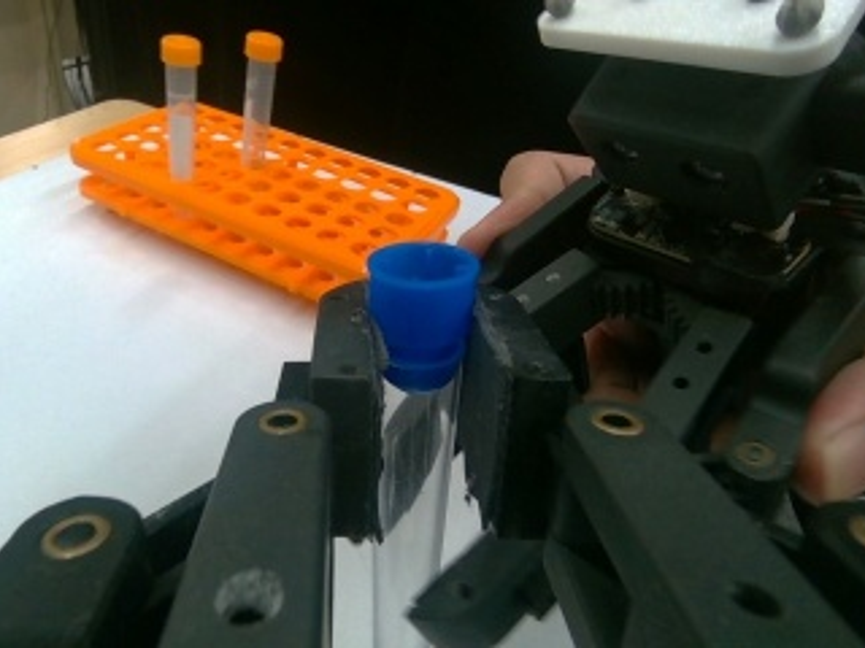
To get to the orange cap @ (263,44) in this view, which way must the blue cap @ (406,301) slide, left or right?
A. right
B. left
B.
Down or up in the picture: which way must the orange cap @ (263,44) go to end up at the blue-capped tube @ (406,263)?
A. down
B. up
A.
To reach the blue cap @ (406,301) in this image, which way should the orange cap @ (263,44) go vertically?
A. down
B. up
A.
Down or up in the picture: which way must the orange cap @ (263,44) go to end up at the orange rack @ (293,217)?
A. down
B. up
A.
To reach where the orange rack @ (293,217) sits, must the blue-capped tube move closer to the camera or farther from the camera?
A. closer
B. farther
B.
